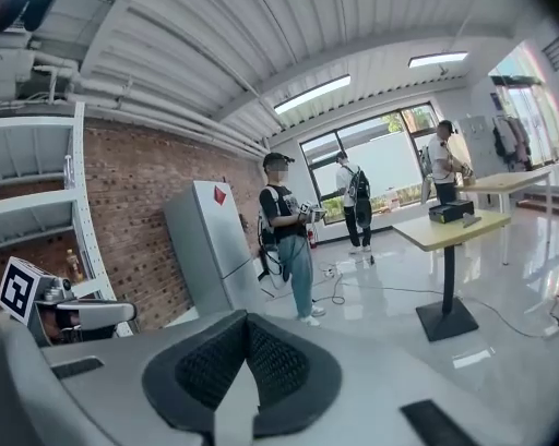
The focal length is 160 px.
Is it pixel [113, 288] or pixel [252, 108] that's farther from the camera? Tell me briefly.
Answer:
For pixel [113, 288] versus pixel [252, 108], the deeper object is pixel [252, 108].
Report the depth value at pixel [229, 77]. Give it in centimetres. Round it. Tell me briefly.
Answer:
The camera sees pixel [229, 77] at a depth of 165 cm.
What's the range from the camera to pixel [294, 270]? Give it in centimetres. Round it. Tell me briefly.
Answer:
The distance between the lens and pixel [294, 270] is 130 cm.
Is it pixel [102, 158] or pixel [345, 148] that's closer to the camera? Tell me briefly.
Answer:
Between pixel [102, 158] and pixel [345, 148], the lens is nearest to pixel [102, 158].
What's the z-distance of pixel [102, 205] from the camera? Give it in centimetres. Round it. Tell me briefly.
Answer:
Pixel [102, 205] has a depth from the camera of 87 cm.
